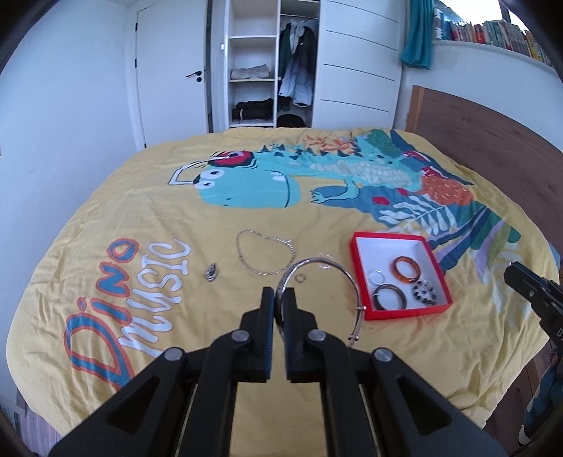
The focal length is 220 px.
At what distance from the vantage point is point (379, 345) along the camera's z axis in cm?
31.2

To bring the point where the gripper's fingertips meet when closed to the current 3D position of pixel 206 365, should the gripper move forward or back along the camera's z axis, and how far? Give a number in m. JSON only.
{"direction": "back", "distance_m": 0.073}

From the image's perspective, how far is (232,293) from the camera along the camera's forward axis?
390mm

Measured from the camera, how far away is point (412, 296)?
389 millimetres

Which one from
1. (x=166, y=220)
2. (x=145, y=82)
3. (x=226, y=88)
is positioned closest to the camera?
(x=166, y=220)

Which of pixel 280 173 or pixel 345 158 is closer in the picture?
pixel 280 173

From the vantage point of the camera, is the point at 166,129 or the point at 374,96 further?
the point at 166,129

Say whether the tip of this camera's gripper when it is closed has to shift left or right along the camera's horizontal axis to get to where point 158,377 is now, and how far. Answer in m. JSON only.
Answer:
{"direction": "left", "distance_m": 0.037}

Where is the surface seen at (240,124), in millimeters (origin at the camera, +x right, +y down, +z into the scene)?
(-306, -901, 1554)

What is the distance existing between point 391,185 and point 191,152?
0.92 meters

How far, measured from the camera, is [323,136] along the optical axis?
115.5cm

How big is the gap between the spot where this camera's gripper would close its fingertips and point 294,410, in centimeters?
23.7

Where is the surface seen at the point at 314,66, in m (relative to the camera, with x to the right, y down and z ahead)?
(0.268, -1.276, 1.234)

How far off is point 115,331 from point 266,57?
217.9 cm

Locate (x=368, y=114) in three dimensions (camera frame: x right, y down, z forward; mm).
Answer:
(742, -1010, 1466)

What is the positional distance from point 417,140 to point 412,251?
0.87 m

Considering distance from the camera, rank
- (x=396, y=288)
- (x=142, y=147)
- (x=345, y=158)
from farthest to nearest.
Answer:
(x=142, y=147) > (x=345, y=158) > (x=396, y=288)

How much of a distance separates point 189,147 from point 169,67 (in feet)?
4.30

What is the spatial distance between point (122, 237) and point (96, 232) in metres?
0.14

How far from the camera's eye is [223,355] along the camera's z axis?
6.4 cm

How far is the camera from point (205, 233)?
1.667 ft

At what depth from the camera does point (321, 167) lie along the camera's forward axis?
812mm

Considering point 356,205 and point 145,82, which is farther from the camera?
point 145,82

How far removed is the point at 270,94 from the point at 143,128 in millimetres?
1435

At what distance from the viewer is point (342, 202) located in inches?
24.60

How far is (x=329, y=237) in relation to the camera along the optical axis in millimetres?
513

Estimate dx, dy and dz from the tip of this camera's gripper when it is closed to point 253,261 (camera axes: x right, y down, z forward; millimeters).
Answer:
(-53, 17, 321)
